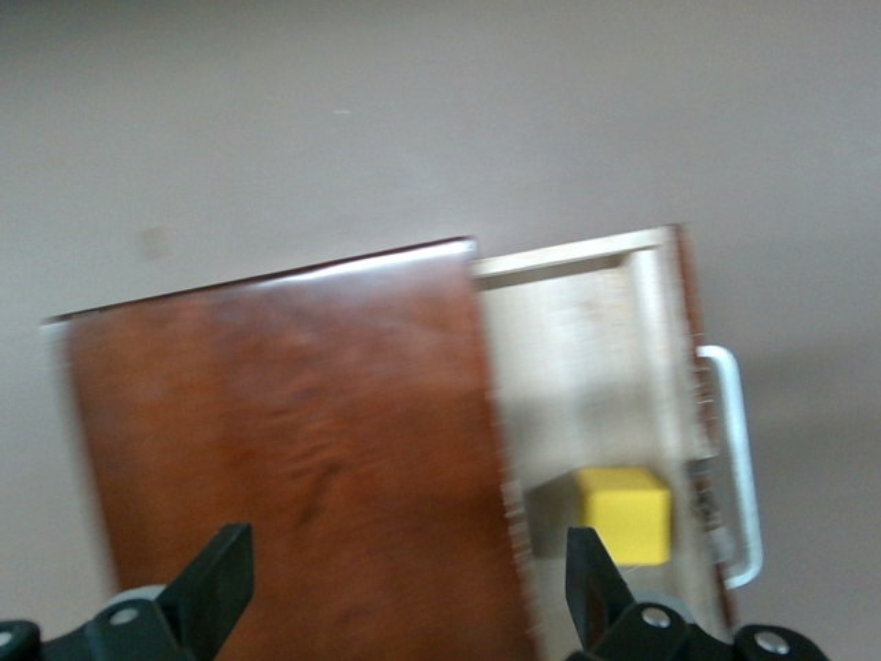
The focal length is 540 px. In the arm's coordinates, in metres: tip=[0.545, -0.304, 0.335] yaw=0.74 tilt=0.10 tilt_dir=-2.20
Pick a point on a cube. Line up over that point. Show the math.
Cube: pixel (627, 512)
Going straight down, the gripper lands at: (450, 420)
Error right in the picture ≈ 0.108 m
Error up in the picture ≈ -0.072 m
Picture right, in the arm's axes = (cos(yaw), sin(yaw)) = (cos(0.74), sin(0.74)) = (0.738, 0.674)
Picture up, in the arm's axes = (-sin(yaw), cos(yaw)) = (-0.674, 0.738)
Move = error right * picture right + error up * picture up = 0.108 * (0.738, 0.674) + (-0.072) * (-0.674, 0.738) = (0.128, 0.020) m
Goal = tip + move = (0.545, -0.304) + (0.128, 0.020) = (0.673, -0.284) m
Distance to move = sqrt(0.128^2 + 0.020^2) = 0.130 m
Lined up already (within 0.02 m)? 0.130 >= 0.02, so no
